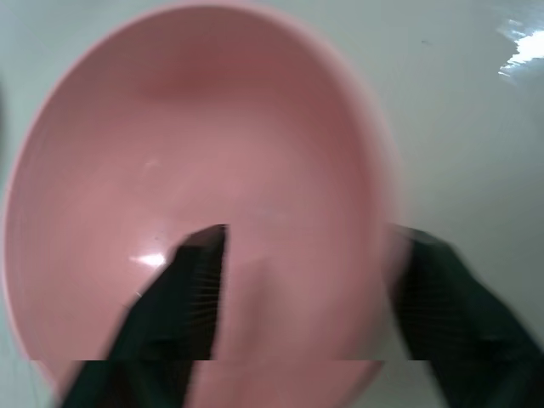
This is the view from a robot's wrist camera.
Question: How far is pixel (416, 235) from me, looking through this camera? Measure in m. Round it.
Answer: About 0.08 metres.

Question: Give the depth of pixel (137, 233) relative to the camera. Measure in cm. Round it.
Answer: About 15 centimetres.

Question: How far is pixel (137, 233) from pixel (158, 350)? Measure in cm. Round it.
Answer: About 10 centimetres.

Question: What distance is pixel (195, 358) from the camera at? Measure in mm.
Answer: About 71 millimetres.

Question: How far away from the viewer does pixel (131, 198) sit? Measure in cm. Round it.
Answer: About 15 centimetres.

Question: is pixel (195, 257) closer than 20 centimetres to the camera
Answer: Yes.

